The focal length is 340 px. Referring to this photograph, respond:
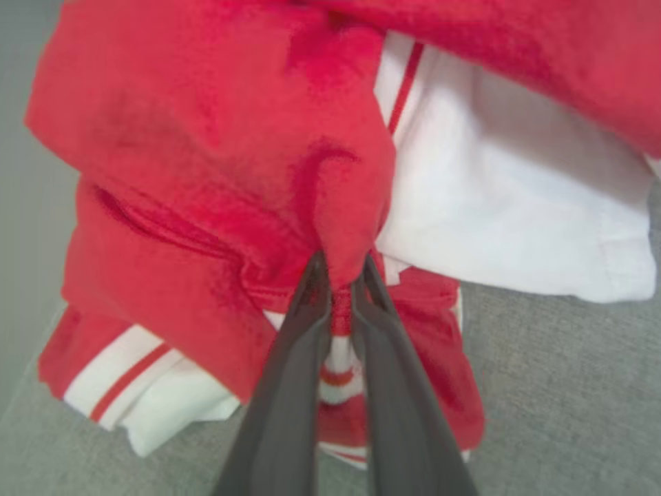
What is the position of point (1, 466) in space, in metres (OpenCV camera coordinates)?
(-0.146, 0.096, 0.148)

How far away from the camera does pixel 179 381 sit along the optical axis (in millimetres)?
103

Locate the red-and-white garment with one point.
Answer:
[200, 158]

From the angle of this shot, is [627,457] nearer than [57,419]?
Yes

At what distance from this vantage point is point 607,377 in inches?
3.99

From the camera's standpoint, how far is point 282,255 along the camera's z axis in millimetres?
101

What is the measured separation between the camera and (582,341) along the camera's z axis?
0.345 ft

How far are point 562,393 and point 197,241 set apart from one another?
0.404ft

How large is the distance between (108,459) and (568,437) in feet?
0.55

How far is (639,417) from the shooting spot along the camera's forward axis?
3.82 inches

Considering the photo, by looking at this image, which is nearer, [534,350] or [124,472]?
[534,350]

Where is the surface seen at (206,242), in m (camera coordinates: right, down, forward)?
(-0.036, -0.002, 0.101)

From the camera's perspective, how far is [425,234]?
10.2 centimetres

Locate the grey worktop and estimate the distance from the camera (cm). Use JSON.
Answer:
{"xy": [632, 386], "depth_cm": 9.9}

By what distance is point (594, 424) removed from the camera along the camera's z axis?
9.9cm

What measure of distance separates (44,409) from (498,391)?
0.623 feet

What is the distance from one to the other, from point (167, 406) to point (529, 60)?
0.14 meters

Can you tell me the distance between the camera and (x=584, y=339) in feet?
0.34
